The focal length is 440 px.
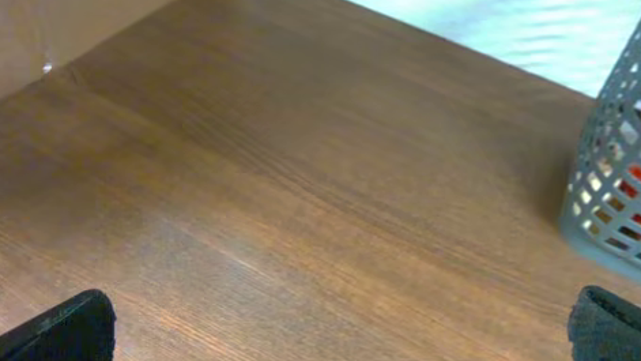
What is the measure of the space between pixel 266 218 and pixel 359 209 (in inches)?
4.00

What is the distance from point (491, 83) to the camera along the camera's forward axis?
26.04 inches

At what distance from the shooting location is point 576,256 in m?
0.473

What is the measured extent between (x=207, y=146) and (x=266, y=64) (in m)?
0.174

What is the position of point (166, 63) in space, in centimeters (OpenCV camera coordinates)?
(-20.7, -15.9, 60.9)

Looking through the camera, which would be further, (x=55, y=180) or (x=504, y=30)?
(x=504, y=30)

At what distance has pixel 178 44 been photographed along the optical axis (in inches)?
25.12

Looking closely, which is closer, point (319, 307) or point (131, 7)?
point (319, 307)

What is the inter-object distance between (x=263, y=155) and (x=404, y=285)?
8.53 inches

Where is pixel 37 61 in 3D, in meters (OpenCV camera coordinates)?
(-0.341, -0.144, 0.554)

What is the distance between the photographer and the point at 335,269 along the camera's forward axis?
0.439 meters

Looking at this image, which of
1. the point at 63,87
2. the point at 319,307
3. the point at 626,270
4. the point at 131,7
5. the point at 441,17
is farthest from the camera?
the point at 441,17

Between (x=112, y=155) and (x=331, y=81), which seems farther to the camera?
(x=331, y=81)

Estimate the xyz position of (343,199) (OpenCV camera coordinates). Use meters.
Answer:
(0.027, 0.021, 0.493)

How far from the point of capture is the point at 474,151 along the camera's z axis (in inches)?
22.12

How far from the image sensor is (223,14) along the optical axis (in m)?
0.700

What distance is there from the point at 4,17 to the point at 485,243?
57.6 centimetres

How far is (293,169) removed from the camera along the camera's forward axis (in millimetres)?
514

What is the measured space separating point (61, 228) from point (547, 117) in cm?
62.4

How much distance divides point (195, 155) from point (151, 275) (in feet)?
0.485

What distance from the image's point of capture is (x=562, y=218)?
0.488 m

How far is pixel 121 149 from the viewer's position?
0.508 m

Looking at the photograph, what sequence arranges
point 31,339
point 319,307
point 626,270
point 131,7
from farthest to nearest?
1. point 131,7
2. point 626,270
3. point 319,307
4. point 31,339
